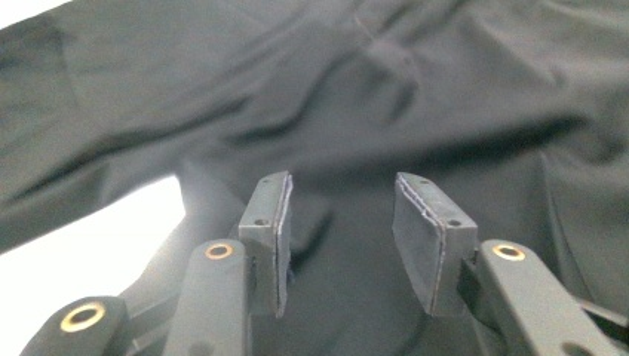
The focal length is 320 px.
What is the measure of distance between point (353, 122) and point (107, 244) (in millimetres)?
132

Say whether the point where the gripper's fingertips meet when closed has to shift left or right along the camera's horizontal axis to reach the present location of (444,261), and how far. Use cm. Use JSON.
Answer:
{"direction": "right", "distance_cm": 2.0}

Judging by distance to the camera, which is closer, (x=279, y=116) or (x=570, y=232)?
(x=570, y=232)

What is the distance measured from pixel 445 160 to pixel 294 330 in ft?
0.35

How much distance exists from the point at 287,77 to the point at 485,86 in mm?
117

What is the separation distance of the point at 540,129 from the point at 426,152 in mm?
64

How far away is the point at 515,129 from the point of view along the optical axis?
17.0 cm

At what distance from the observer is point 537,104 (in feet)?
0.59

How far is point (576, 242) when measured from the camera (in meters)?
0.14

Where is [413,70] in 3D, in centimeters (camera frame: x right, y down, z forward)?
(6.0, -6.5, 19.5)

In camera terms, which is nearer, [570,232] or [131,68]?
[570,232]

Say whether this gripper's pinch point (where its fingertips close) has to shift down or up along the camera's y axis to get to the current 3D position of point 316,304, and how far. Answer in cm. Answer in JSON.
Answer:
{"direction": "down", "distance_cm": 4.5}

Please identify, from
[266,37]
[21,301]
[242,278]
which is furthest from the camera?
[266,37]

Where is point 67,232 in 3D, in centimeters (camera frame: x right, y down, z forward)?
(-11.2, 2.5, 14.5)

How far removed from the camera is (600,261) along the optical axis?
0.13 meters

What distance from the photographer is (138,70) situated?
200 mm

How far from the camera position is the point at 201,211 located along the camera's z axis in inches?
5.51

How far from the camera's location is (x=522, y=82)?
0.617 ft

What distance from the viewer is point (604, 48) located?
0.20m

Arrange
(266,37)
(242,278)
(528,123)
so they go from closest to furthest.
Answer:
(242,278)
(528,123)
(266,37)

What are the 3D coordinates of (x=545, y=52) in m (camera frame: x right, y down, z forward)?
(0.145, -0.078, 0.201)

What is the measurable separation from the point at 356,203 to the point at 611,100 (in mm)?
159

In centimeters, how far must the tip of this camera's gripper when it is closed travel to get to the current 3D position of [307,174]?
5.0

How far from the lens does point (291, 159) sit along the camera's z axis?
165mm

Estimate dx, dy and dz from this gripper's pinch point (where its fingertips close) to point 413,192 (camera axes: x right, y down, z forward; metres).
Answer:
(0.019, -0.002, -0.022)

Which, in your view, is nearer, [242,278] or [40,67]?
[242,278]

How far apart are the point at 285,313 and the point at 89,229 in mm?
97
